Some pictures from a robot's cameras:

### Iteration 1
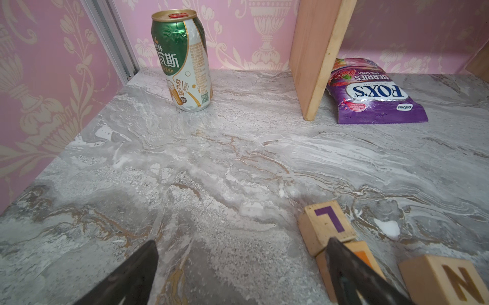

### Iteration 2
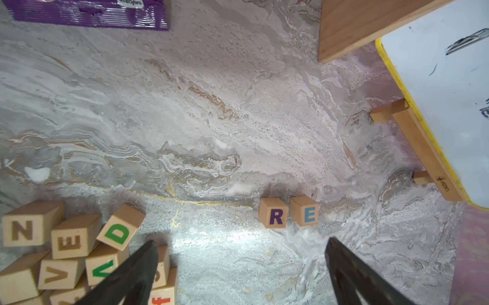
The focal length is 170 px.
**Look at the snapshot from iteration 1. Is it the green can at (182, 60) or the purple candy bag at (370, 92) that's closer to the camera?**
the green can

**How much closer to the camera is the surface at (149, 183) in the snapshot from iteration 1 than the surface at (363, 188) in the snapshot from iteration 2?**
104 mm

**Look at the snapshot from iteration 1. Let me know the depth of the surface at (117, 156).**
around 218 mm

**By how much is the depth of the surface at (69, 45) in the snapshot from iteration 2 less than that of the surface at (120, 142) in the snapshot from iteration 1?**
56 mm

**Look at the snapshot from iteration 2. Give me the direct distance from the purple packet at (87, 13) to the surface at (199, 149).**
around 169 mm

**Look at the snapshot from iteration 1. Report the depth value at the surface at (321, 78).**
around 216 mm

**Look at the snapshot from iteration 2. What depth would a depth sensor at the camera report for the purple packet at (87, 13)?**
around 170 mm

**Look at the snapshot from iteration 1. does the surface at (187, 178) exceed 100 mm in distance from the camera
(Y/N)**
Y

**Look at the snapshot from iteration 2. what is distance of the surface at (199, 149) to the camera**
around 221 mm

